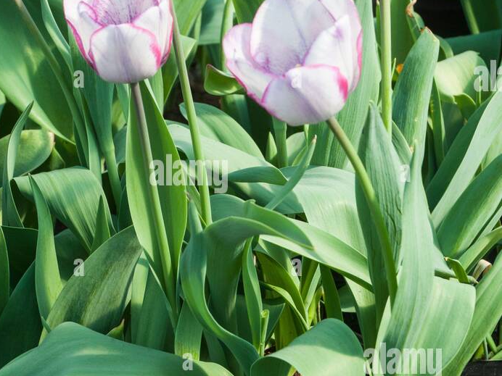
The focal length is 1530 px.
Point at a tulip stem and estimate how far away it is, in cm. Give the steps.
Pixel: (154, 197)
Edge pixels: (134, 82), (175, 316)
Size in the image = sqrt((175 - 134)^2 + (316 - 82)^2) = 238 px
True size ≈ 13.0 cm
Distance = focal length * true size / size in the image = 1530 * 13.0 / 238 = 83.6 cm
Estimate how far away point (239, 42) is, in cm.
71.3
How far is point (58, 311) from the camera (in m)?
0.888
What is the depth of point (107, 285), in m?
0.891
